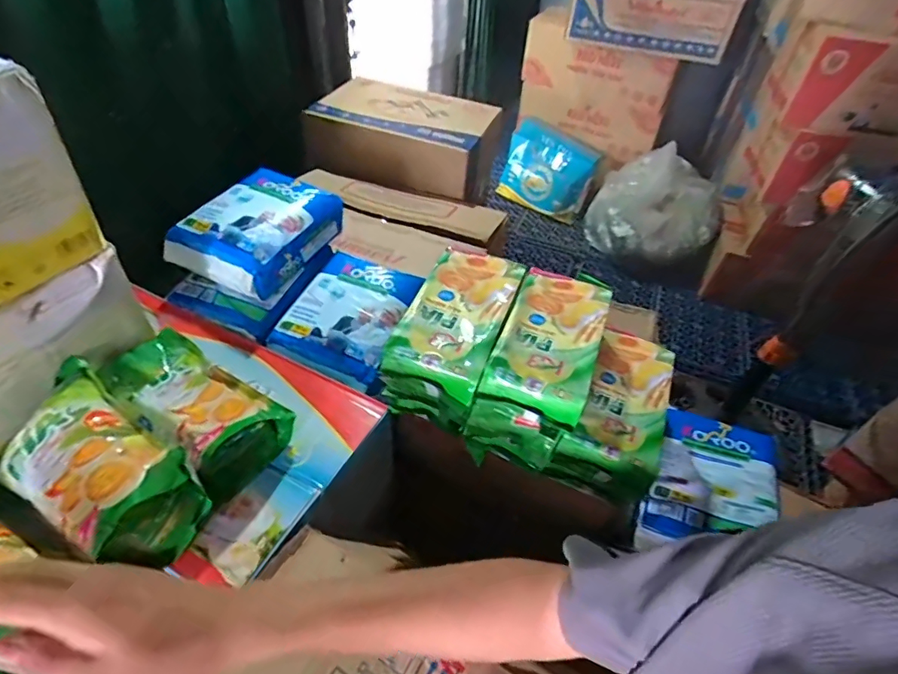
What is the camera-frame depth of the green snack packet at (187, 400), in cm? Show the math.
Edge pixels: (139, 344), (259, 473)
True span across the view ~ 21.4 cm
Apparent span = sqrt((259 - 139)**2 + (473 - 344)**2) = 176 px
Focal length ~ 500 px
Depth = focal length * true span / apparent span = 500 * 21.4 / 176 = 60.8 cm
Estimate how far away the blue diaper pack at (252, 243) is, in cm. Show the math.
Edge pixels: (163, 257), (343, 205)
True span across the view ~ 29.9 cm
Apparent span = sqrt((343 - 163)**2 + (257 - 205)**2) = 187 px
Depth = focal length * true span / apparent span = 500 * 29.9 / 187 = 79.9 cm
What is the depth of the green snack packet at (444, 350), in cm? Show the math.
Edge pixels: (479, 254), (413, 414)
True span across the view ~ 20.6 cm
Apparent span = sqrt((479 - 413)**2 + (414 - 254)**2) = 173 px
Depth = focal length * true span / apparent span = 500 * 20.6 / 173 = 59.5 cm
